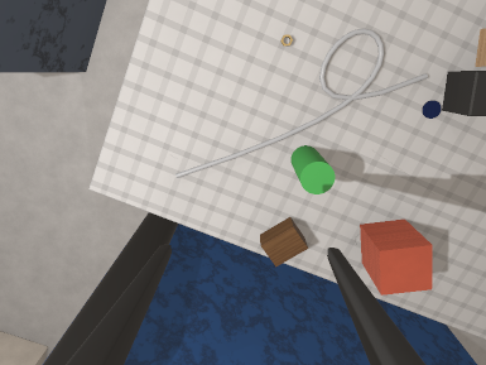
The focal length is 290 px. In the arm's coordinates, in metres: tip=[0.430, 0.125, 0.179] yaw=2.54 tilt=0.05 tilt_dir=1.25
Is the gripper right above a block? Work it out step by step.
Block: at (283, 241)
Where the gripper would land: (248, 149)
Offset right in the picture: about 0.039 m
Offset up in the picture: about -0.094 m
Picture right, in the arm's axes = (cos(yaw), sin(yaw)) = (cos(2.54), sin(2.54)) = (-0.824, 0.566)
Picture up, in the arm's axes = (-sin(yaw), cos(yaw)) = (-0.566, -0.824)
Move = offset right * picture right + offset up * picture up = 0.039 * (-0.824, 0.566) + (-0.094) * (-0.566, -0.824) = (0.021, 0.100) m
Target = tip + move = (0.430, 0.125) + (0.021, 0.100) = (0.451, 0.225) m
Length of the move = sqrt(0.021^2 + 0.100^2) = 0.102 m
Lined up (within 0.02 m)? 0.102 >= 0.02, so no
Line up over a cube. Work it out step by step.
Cube: at (397, 257)
Where the gripper would land: (248, 149)
Offset right in the picture: about 0.142 m
Offset up in the picture: about -0.090 m
Picture right, in the arm's axes = (cos(yaw), sin(yaw)) = (cos(2.54), sin(2.54)) = (-0.824, 0.566)
Picture up, in the arm's axes = (-sin(yaw), cos(yaw)) = (-0.566, -0.824)
Move = offset right * picture right + offset up * picture up = 0.142 * (-0.824, 0.566) + (-0.090) * (-0.566, -0.824) = (-0.066, 0.155) m
Target = tip + move = (0.430, 0.125) + (-0.066, 0.155) = (0.364, 0.280) m
Length of the move = sqrt((-0.066)^2 + 0.155^2) = 0.168 m
Already lined up (within 0.02 m)? 0.168 >= 0.02, so no
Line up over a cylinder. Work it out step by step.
Cylinder: at (312, 169)
Where the gripper would land: (248, 149)
Offset right in the picture: about 0.056 m
Offset up in the picture: about -0.003 m
Picture right, in the arm's axes = (cos(yaw), sin(yaw)) = (cos(2.54), sin(2.54)) = (-0.824, 0.566)
Picture up, in the arm's axes = (-sin(yaw), cos(yaw)) = (-0.566, -0.824)
Move = offset right * picture right + offset up * picture up = 0.056 * (-0.824, 0.566) + (-0.003) * (-0.566, -0.824) = (-0.044, 0.034) m
Target = tip + move = (0.430, 0.125) + (-0.044, 0.034) = (0.386, 0.159) m
Length of the move = sqrt((-0.044)^2 + 0.034^2) = 0.056 m
Already lined up (within 0.02 m)? 0.056 >= 0.02, so no
